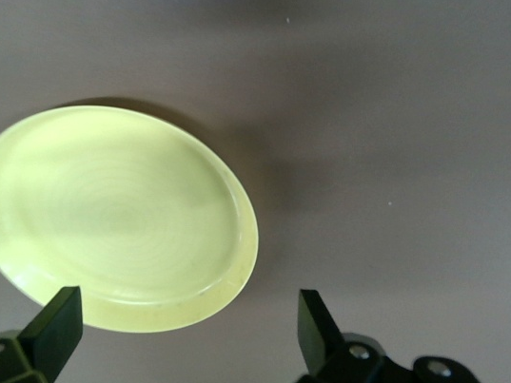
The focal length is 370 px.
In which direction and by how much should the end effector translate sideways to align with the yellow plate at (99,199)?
left by 2.7 inches
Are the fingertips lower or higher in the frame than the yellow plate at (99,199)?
lower
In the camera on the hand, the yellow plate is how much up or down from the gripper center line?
up by 1.0 inches
